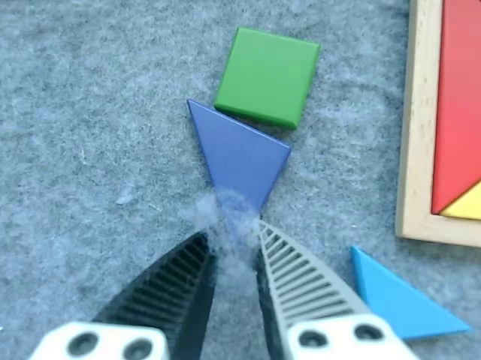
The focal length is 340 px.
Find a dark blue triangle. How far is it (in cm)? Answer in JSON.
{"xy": [240, 154], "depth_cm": 13.0}
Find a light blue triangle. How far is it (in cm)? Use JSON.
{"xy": [399, 299], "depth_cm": 11.7}
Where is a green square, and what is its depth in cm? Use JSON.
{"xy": [266, 75], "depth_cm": 13.3}
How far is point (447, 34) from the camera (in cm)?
12.9
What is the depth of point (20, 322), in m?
0.14
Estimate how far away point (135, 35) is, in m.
0.15
